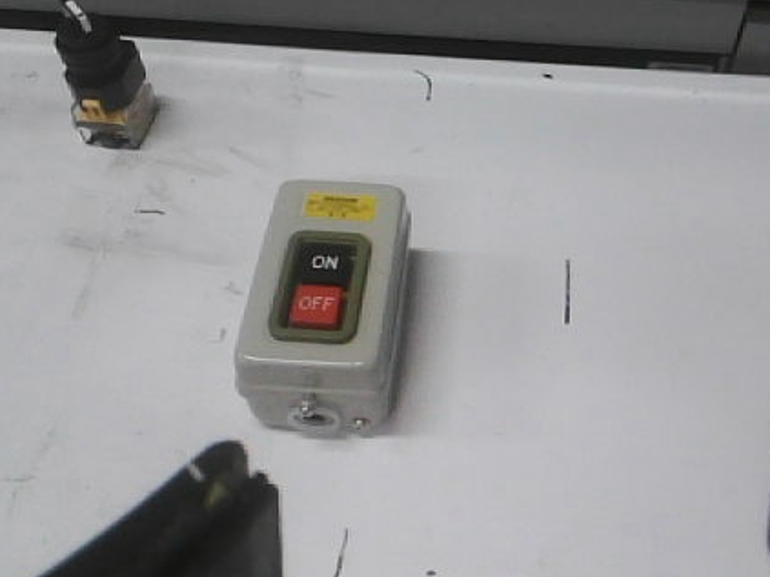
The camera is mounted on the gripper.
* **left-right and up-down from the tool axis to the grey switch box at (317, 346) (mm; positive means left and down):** +73, +79
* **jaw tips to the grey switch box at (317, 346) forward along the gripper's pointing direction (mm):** 203
